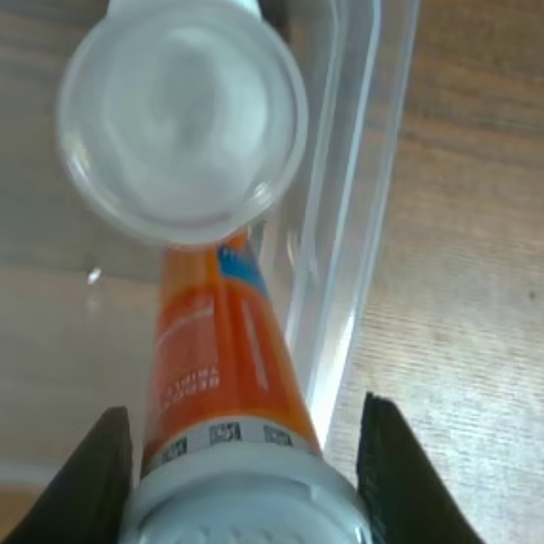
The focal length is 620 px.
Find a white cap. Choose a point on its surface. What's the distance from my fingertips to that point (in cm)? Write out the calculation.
Where the fingertips would meet: pixel (206, 443), depth ≈ 9.5 cm
White cap: pixel (245, 502), depth ≈ 7.2 cm
Ahead = object depth - fingertip depth = 7.2 - 9.5 = -2.3 cm
Right of the fingertips ≈ 0.5 cm
Down from the fingertips ≈ -0.1 cm
Total distance = sqrt(ahead^2 + right^2 + down^2) = sqrt((-2.3)^2 + 0.5^2 + (-0.1)^2) = 2.4 cm
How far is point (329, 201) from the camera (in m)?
0.22
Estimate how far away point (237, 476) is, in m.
0.07
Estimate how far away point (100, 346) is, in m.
0.24
